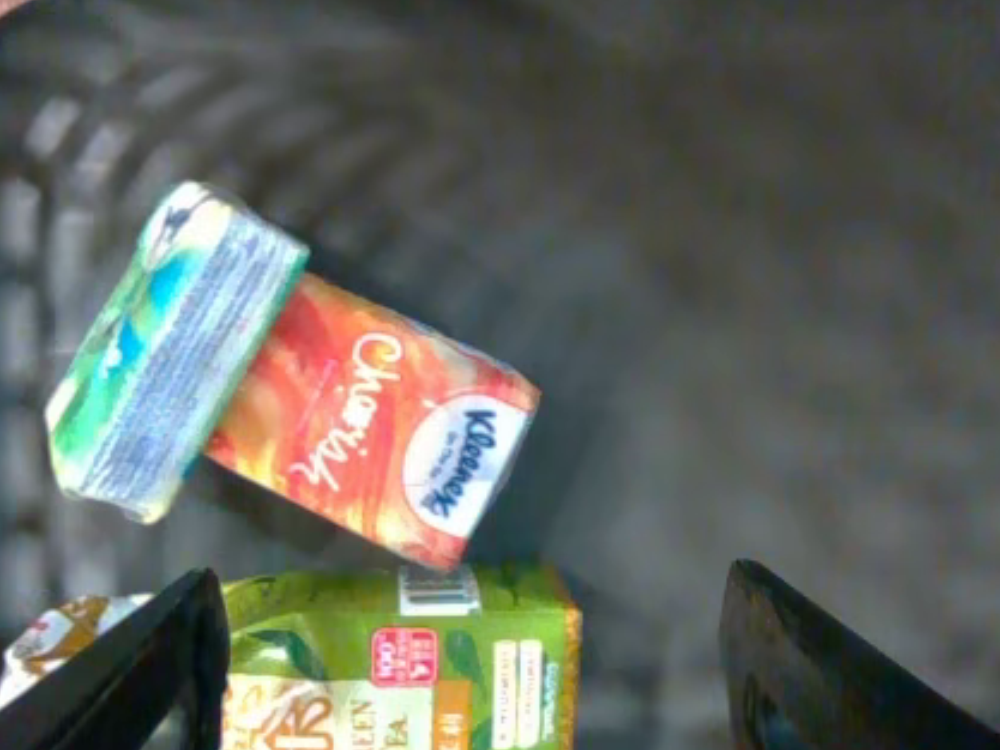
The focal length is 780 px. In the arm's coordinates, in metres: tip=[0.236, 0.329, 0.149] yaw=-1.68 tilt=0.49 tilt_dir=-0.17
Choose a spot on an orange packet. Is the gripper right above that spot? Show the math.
Orange packet: pixel (377, 415)
Spot straight below the gripper: (462, 478)
Offset right in the image ≈ -0.022 m
Offset up in the image ≈ 0.016 m
Image right, in the arm's axes = (cos(yaw), sin(yaw)) = (cos(-1.68), sin(-1.68)) = (-0.109, -0.994)
Image up, in the arm's axes = (-sin(yaw), cos(yaw)) = (0.994, -0.109)
Move = offset right × image right + offset up × image up = -0.022 × (-0.109, -0.994) + 0.016 × (0.994, -0.109) = (0.018, 0.020) m
New position = tip + move = (0.236, 0.329) + (0.018, 0.020) = (0.254, 0.349) m
Length of the move = √(0.018² + 0.020²) = 0.027 m
Lined up (within 0.02 m)? 0.027 ≥ 0.02, so no
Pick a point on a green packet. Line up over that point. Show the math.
Green packet: pixel (411, 664)
Spot straight below the gripper: (462, 478)
Offset right in the image ≈ -0.012 m
Offset up in the image ≈ -0.039 m
Image right, in the arm's axes = (cos(yaw), sin(yaw)) = (cos(-1.68), sin(-1.68)) = (-0.109, -0.994)
Image up, in the arm's axes = (-sin(yaw), cos(yaw)) = (0.994, -0.109)
Move = offset right × image right + offset up × image up = -0.012 × (-0.109, -0.994) + (-0.039) × (0.994, -0.109) = (-0.037, 0.016) m
New position = tip + move = (0.236, 0.329) + (-0.037, 0.016) = (0.199, 0.345) m
Length of the move = √((-0.037)² + 0.016²) = 0.040 m
Lined up to begin with (within 0.02 m)? 0.040 ≥ 0.02, so no
